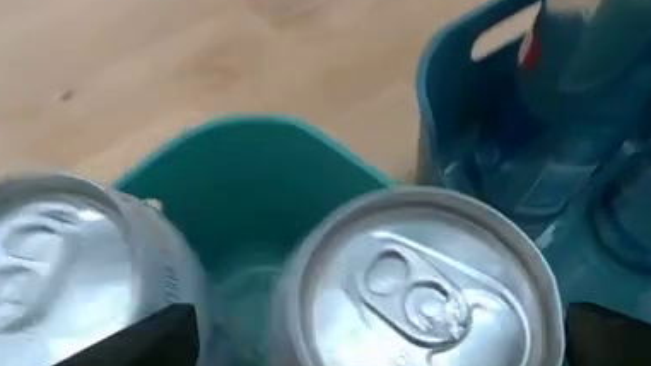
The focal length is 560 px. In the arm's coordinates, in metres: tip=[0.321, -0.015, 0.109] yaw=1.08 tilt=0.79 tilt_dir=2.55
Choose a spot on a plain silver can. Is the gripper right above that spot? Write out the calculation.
Plain silver can: at (417, 339)
Where the gripper would land: (378, 328)
Gap right in the image: about 0.007 m
Gap up in the image: about -0.002 m
Image right, in the arm's axes = (cos(yaw), sin(yaw)) = (cos(1.08), sin(1.08)) = (0.471, 0.882)
Image up, in the arm's axes = (-sin(yaw), cos(yaw)) = (-0.882, 0.471)
Move = gap right * image right + gap up * image up = 0.007 * (0.471, 0.882) + (-0.002) * (-0.882, 0.471) = (0.005, 0.005) m
New position = tip + move = (0.321, -0.015) + (0.005, 0.005) = (0.326, -0.010) m
Length of the move = sqrt(0.005^2 + 0.005^2) = 0.007 m
Lined up (within 0.02 m)? 0.007 < 0.02, so yes
